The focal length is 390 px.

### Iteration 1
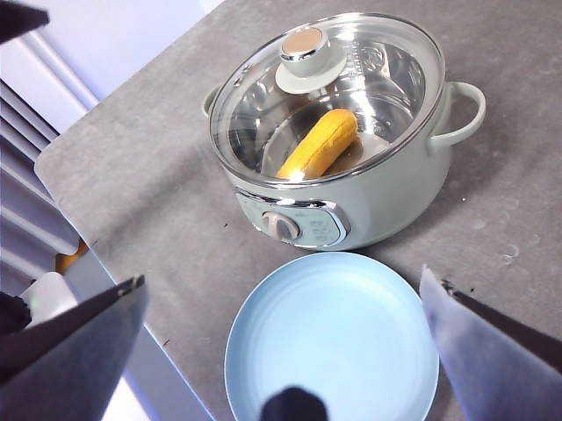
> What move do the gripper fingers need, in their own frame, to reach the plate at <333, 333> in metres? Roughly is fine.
right by 0.05 metres; down by 0.18 metres; forward by 0.21 metres

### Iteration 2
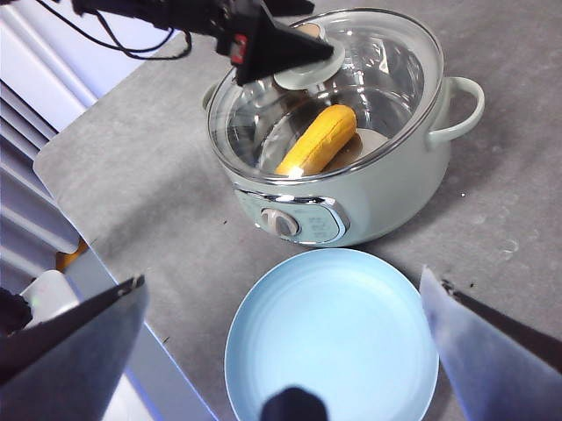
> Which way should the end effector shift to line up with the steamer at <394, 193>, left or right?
right

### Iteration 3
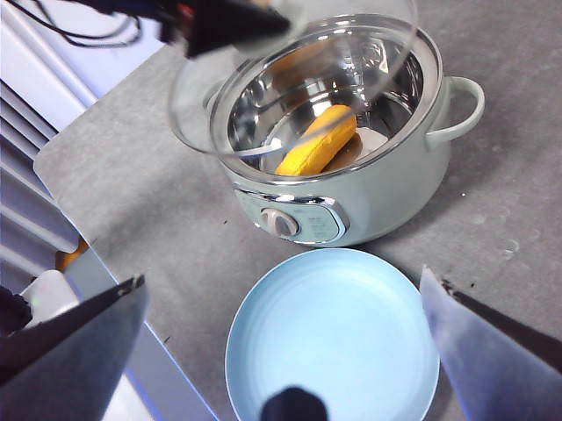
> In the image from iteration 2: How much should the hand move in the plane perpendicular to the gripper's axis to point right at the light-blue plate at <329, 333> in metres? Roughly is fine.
right by 0.04 metres; down by 0.18 metres
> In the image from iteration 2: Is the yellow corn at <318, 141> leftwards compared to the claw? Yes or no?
no
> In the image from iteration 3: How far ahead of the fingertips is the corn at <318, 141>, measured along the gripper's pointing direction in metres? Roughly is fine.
0.31 metres
